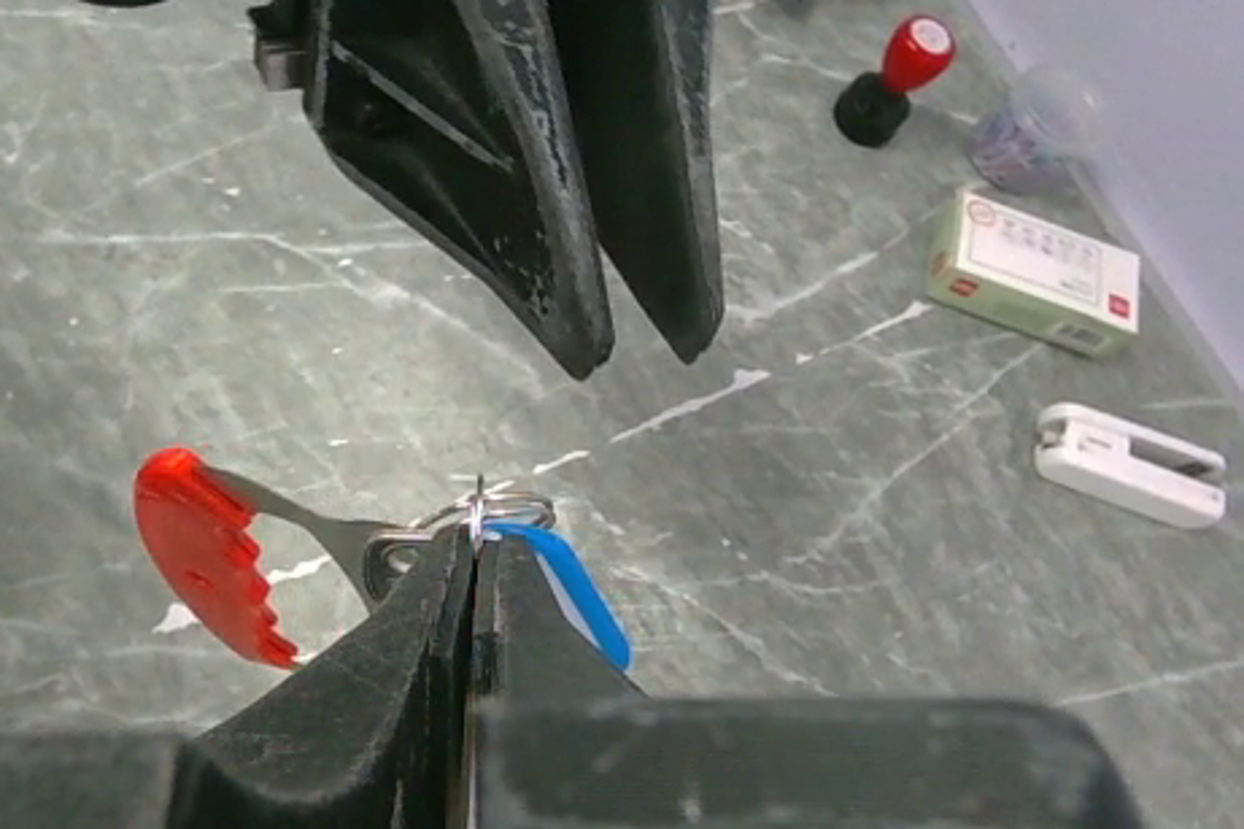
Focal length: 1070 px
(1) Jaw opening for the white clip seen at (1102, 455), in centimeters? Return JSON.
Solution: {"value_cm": 4.5}
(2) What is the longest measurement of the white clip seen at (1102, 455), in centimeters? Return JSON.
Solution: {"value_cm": 10.3}
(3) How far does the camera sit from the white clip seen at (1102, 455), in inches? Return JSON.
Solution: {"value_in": 21.9}
